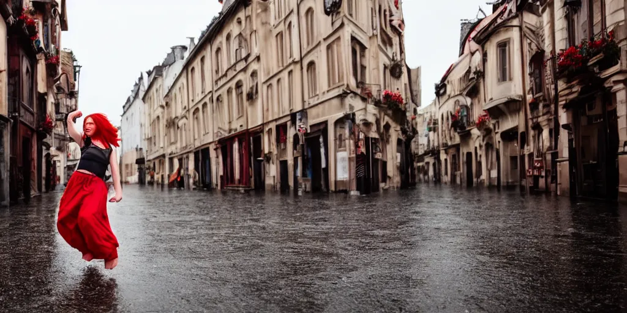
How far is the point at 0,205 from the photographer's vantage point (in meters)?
15.0

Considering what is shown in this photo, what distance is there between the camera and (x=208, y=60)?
38719 mm

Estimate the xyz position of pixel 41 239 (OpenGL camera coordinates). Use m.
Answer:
(-3.50, -1.07, -7.26)

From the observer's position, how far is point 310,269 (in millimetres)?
4805

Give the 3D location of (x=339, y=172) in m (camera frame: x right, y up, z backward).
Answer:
(0.99, -0.62, -21.47)

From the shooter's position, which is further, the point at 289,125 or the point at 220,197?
the point at 289,125

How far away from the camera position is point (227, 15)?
3359 centimetres

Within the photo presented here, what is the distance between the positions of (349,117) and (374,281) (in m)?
17.1

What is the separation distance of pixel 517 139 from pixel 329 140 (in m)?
12.9

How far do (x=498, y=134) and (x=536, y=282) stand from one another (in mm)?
29112

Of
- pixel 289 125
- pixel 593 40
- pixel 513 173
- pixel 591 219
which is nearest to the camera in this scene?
pixel 591 219

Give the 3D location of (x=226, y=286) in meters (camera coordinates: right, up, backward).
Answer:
(-0.63, -0.95, -4.14)

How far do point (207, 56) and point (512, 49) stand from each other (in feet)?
68.5

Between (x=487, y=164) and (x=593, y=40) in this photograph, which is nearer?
(x=593, y=40)

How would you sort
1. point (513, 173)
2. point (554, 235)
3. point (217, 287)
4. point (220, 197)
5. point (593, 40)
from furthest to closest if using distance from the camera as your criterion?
point (513, 173) → point (220, 197) → point (593, 40) → point (554, 235) → point (217, 287)

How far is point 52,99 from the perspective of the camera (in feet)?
126

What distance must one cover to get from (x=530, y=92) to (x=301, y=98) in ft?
32.2

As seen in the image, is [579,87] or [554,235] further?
[579,87]

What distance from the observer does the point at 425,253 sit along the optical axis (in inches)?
222

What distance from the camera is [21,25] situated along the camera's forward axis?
19703 millimetres

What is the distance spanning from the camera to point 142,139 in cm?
7012

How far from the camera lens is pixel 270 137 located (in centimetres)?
2875

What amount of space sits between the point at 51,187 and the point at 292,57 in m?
22.1
